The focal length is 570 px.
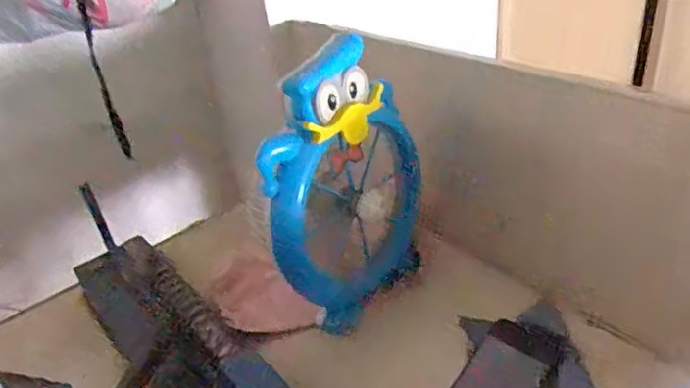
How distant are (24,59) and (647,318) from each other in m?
0.90

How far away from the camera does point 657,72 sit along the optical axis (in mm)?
2192

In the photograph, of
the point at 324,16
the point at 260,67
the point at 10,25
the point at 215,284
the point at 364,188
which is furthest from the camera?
the point at 260,67

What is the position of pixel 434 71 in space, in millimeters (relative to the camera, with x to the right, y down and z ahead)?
(140, -193, 895)

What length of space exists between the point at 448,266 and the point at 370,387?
0.18 meters

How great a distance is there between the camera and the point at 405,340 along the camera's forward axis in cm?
68.5

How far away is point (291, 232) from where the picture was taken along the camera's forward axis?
0.60m

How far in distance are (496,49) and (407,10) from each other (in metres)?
0.45

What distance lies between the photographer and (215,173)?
1.25 metres

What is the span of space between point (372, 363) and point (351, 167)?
234 mm

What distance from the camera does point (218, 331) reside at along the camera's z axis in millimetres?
613

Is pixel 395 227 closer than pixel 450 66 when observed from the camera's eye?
Yes

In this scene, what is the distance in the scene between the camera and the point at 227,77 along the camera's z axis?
1.14m

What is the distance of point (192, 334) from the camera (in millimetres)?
587

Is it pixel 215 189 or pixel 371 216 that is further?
pixel 215 189

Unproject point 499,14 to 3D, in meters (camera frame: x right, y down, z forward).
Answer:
(0.440, -0.512, 1.629)

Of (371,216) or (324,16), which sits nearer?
(371,216)

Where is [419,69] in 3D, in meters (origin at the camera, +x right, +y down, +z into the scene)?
(0.116, -0.193, 0.881)

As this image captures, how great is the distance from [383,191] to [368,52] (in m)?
0.24

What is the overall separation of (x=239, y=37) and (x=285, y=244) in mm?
638

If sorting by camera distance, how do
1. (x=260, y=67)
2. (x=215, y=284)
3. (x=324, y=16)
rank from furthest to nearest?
(x=260, y=67)
(x=324, y=16)
(x=215, y=284)

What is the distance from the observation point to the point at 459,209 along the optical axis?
0.75 metres

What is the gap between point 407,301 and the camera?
2.323ft
